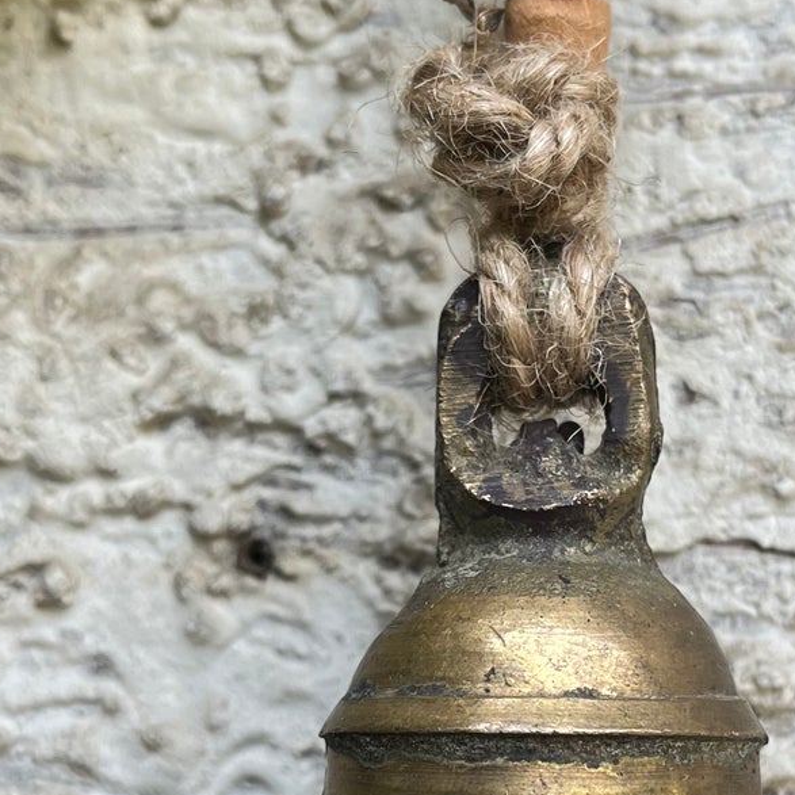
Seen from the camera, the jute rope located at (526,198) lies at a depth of 234 mm.
